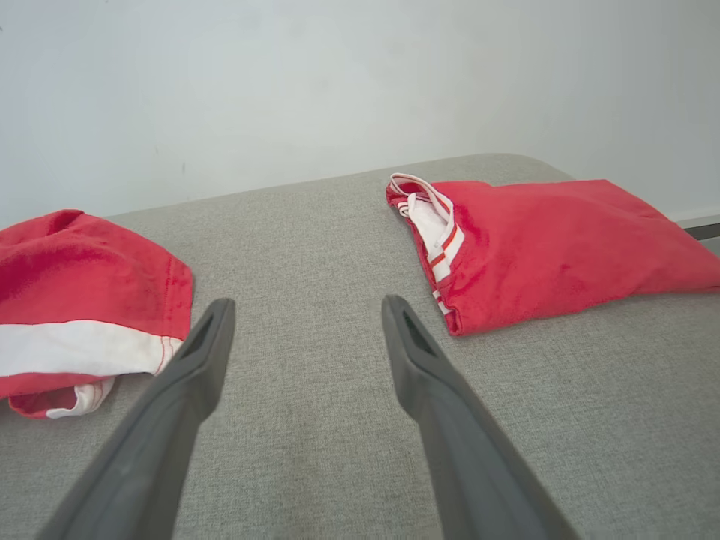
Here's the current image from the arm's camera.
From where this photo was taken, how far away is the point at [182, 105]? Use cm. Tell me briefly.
I'd estimate 56.3 cm.
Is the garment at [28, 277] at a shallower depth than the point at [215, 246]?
Yep.
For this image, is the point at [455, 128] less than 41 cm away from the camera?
Nope.
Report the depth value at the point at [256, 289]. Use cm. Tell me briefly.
It's roughly 27.4 cm from the lens.
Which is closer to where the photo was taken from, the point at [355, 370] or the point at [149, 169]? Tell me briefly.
The point at [355, 370], by the look of it.
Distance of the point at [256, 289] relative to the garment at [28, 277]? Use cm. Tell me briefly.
approx 15.1 cm
